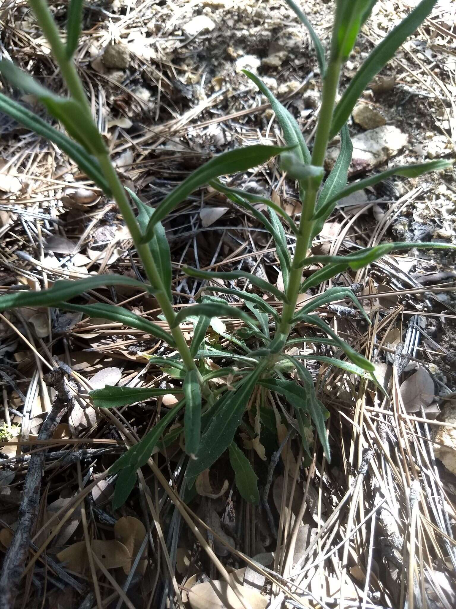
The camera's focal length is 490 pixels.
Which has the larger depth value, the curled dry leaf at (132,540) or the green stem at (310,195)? the curled dry leaf
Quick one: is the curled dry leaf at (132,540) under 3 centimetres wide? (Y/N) Y
